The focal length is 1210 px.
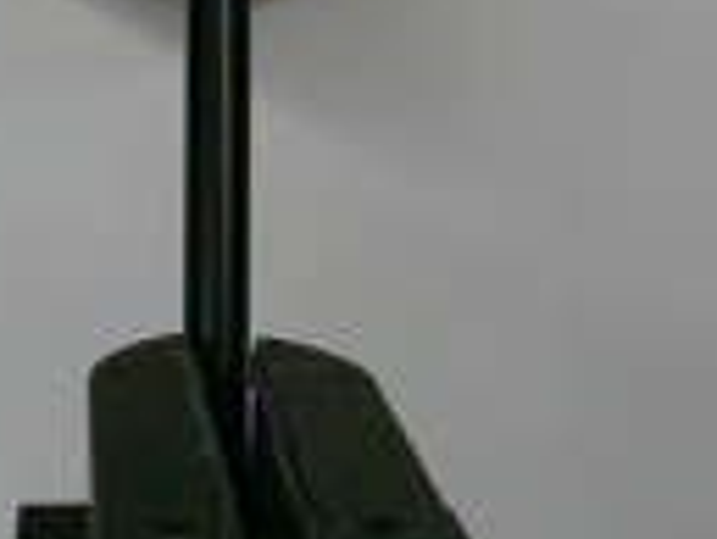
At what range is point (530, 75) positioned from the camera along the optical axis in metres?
0.243

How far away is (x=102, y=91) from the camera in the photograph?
229 mm

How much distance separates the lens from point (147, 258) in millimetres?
216

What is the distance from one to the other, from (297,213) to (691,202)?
7.1 centimetres

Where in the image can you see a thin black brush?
(213,119)

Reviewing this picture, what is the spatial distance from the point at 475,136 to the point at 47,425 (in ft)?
0.315

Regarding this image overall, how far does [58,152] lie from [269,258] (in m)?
0.045

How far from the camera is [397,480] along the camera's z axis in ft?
0.274

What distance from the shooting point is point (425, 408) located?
212 mm

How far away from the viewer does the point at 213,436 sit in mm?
89

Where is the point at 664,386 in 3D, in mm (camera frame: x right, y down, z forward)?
(51, 20, 220)

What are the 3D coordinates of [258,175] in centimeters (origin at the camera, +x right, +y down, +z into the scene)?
(-1.9, -1.7, 22.6)

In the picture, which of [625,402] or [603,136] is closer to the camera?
[625,402]

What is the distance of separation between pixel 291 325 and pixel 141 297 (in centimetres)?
2.7

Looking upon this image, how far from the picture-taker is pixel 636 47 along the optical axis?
0.817 feet

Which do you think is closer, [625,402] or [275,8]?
[625,402]

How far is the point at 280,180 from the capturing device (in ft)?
0.742
